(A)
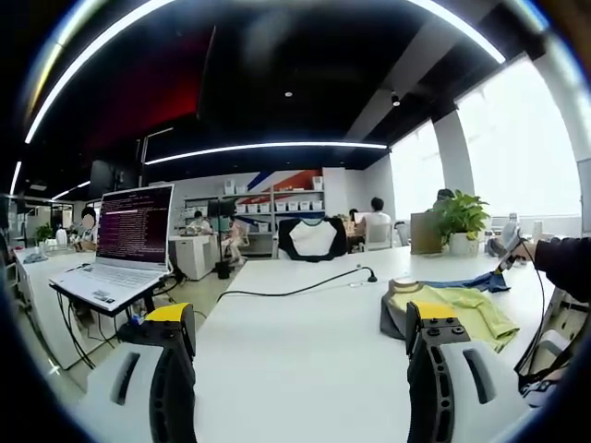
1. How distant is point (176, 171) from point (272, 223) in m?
3.57
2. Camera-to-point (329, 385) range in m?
0.20
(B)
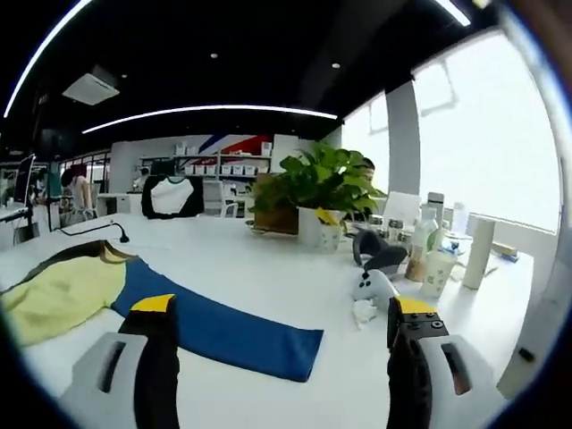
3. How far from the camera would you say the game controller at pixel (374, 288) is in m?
0.28
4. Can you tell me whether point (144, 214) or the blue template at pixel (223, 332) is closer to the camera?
blue template at pixel (223, 332)
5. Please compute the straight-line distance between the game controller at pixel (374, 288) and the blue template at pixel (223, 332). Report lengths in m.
0.24
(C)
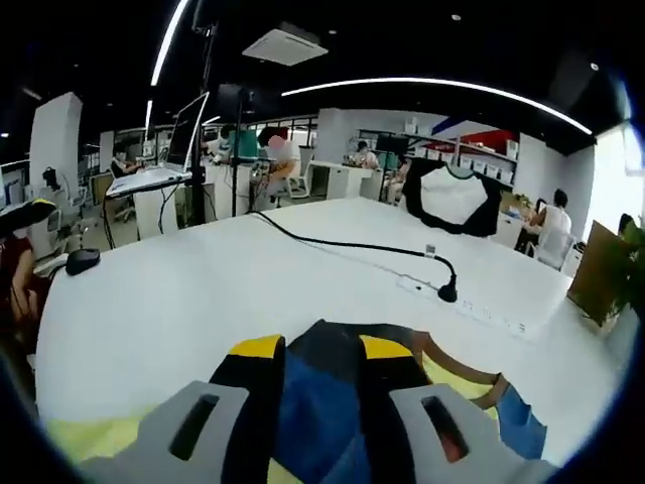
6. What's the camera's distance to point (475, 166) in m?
3.44
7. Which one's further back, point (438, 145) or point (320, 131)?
point (320, 131)
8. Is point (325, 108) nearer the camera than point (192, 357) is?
no
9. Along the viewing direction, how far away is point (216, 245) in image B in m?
0.57
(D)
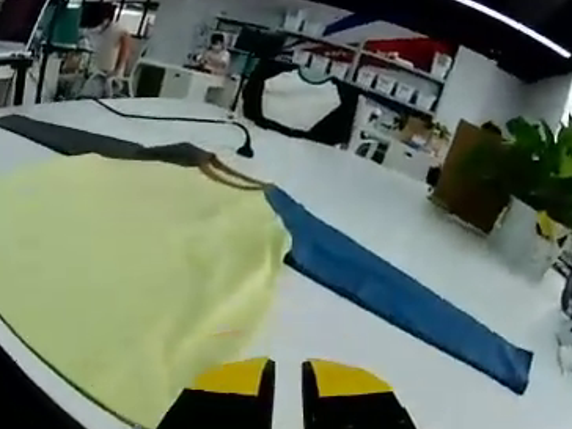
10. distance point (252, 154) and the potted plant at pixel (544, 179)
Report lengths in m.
0.64
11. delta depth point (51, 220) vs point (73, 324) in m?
0.09
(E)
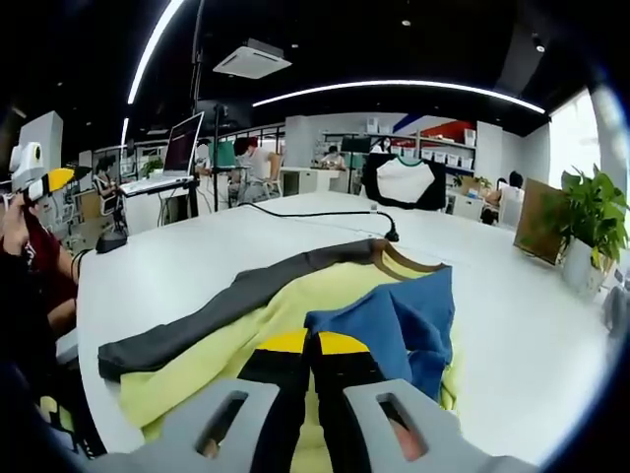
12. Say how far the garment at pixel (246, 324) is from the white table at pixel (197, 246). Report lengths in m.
0.26
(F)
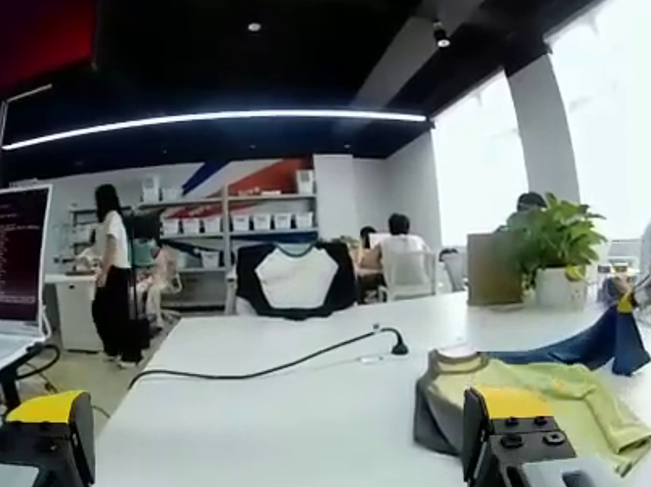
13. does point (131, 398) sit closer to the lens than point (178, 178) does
yes
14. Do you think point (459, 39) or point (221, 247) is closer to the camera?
point (459, 39)
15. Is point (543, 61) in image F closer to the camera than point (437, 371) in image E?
no
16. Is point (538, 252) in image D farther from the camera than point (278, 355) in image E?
yes
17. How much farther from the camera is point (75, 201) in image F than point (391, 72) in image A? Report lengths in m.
3.03
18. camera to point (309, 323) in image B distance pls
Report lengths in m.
0.24
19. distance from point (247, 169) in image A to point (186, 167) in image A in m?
1.99
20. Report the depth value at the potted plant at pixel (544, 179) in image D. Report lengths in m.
0.54
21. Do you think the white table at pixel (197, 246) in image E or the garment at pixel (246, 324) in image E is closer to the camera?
garment
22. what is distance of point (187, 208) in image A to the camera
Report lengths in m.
5.32
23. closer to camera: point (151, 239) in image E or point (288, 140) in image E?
point (151, 239) in image E
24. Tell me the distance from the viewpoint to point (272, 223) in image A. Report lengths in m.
5.23
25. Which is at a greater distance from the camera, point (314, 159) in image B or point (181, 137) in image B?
point (181, 137) in image B
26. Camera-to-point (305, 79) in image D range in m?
1.30
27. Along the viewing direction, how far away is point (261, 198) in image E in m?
2.35
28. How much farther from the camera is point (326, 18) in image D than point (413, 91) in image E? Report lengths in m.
1.48
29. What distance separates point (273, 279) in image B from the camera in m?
0.38
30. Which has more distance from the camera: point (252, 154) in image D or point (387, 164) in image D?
point (387, 164) in image D
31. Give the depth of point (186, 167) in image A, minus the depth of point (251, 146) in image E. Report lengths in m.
2.83
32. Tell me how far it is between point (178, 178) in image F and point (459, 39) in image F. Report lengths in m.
4.64
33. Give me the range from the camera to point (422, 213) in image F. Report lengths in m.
5.02
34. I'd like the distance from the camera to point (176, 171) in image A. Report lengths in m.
5.08
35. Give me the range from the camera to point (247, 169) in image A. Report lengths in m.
5.61
